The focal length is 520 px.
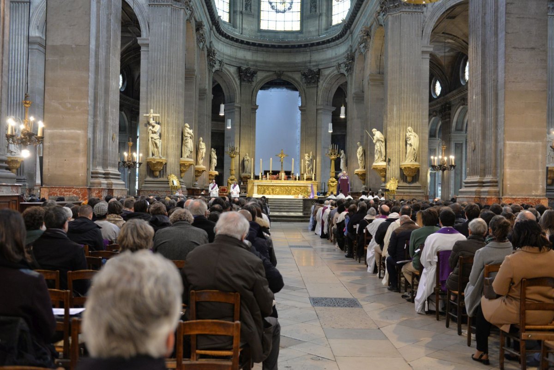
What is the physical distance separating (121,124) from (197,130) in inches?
490

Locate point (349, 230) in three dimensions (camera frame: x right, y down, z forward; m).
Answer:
(1.86, 1.18, 13.45)

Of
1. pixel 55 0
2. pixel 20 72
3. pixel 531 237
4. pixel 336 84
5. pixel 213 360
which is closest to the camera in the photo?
pixel 213 360

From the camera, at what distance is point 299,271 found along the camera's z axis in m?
11.1

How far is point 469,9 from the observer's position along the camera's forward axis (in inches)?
653

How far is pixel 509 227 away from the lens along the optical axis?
225 inches

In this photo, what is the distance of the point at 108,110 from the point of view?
48.5 feet

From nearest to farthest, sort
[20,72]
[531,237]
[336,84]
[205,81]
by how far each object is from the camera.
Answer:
[531,237] → [20,72] → [205,81] → [336,84]

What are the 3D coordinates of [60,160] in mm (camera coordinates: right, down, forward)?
(-5534, -613, 13344)

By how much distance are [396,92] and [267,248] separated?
1929cm

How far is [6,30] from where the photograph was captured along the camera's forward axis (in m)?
8.91

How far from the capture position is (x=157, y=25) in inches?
904

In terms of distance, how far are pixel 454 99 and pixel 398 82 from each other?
50.4 ft

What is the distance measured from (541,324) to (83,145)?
11590 mm

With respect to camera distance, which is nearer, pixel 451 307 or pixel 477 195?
pixel 451 307

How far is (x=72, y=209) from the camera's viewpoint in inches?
312

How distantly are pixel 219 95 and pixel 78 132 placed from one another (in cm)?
3352

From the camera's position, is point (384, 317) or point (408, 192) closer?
point (384, 317)

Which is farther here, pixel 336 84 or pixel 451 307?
pixel 336 84

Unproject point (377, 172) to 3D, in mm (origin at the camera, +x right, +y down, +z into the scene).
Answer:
(4881, -583, 25406)

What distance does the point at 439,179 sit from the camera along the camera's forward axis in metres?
43.2

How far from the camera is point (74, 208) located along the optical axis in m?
7.96

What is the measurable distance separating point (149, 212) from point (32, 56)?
57.6 feet
